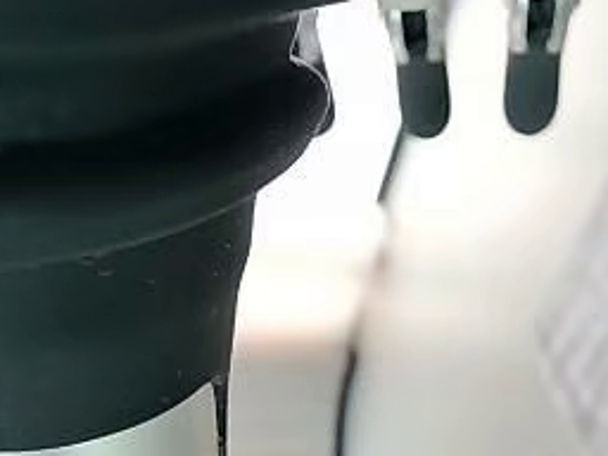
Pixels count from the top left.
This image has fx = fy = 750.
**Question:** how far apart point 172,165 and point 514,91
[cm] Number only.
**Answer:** 15.6

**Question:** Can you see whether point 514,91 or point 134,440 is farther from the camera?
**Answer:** point 514,91

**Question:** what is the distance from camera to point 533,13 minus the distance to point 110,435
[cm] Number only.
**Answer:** 10.8

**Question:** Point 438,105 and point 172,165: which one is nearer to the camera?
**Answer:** point 172,165

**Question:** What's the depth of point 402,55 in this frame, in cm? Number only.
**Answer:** 16.2

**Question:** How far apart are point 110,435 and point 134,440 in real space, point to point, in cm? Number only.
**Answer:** 0.2

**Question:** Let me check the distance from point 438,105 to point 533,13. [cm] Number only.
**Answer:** 3.2

